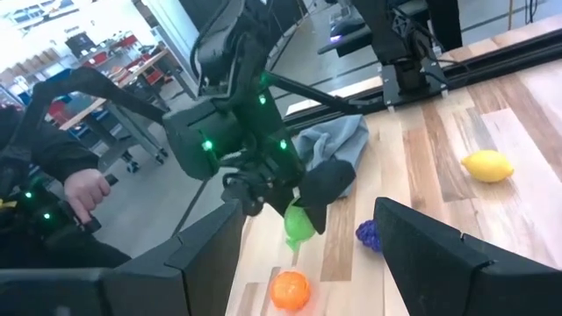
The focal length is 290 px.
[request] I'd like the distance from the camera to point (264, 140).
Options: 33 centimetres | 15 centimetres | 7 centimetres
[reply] 33 centimetres
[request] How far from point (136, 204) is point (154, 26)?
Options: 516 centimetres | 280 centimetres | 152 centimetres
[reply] 280 centimetres
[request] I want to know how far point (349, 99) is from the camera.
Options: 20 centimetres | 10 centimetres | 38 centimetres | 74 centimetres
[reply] 74 centimetres
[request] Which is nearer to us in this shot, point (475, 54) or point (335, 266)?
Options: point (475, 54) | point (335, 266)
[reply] point (335, 266)
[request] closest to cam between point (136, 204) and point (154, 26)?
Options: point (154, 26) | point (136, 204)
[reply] point (136, 204)
